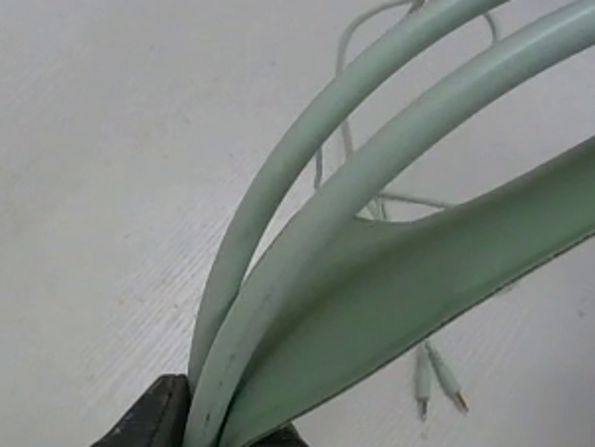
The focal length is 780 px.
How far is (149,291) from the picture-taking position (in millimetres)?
543

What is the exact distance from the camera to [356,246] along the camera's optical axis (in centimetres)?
12.3

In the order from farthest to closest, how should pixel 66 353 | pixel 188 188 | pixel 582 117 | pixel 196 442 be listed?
1. pixel 582 117
2. pixel 188 188
3. pixel 66 353
4. pixel 196 442

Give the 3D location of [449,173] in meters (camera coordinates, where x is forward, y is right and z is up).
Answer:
(0.605, 0.115, 0.037)

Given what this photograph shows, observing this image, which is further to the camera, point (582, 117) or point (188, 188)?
point (582, 117)

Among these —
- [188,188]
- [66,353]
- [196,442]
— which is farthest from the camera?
[188,188]

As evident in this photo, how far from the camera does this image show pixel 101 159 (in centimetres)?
58.0

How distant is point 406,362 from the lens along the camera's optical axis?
0.54m

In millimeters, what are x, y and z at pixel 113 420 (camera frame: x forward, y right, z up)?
(505, -124, -133)

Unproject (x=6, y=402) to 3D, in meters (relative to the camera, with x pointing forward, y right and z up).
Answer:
(0.502, -0.196, -0.120)

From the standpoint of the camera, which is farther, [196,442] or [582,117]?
[582,117]

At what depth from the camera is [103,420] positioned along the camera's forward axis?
1.655 feet

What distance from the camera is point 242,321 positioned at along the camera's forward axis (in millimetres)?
117

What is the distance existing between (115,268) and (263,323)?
45.0cm

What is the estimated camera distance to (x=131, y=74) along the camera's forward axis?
61.1cm

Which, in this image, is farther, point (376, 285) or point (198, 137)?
point (198, 137)

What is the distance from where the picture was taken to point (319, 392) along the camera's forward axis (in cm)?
11.4

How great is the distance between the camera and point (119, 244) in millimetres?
555

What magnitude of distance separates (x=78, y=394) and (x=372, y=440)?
0.666 ft

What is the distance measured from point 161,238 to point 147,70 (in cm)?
14.1

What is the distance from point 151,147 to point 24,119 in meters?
0.10

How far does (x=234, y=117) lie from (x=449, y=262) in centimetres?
50.2
